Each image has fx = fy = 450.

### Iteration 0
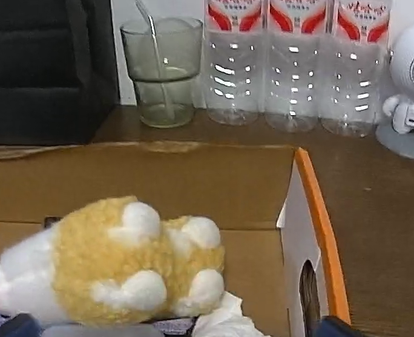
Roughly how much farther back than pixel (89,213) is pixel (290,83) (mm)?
256mm.

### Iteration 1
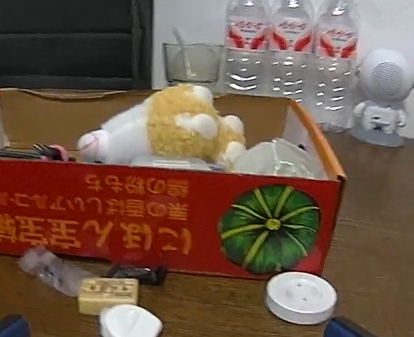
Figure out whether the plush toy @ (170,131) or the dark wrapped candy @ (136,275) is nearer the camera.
The dark wrapped candy.
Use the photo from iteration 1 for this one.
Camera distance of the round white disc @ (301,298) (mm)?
243mm.
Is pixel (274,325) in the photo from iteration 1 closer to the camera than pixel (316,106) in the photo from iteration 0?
Yes.
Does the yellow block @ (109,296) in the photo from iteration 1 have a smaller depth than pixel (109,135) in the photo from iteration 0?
Yes.
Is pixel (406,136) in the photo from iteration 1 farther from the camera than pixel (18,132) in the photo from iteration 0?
Yes.
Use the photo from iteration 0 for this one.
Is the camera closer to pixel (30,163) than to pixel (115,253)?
No.
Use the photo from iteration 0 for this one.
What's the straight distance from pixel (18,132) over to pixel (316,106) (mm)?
322mm.
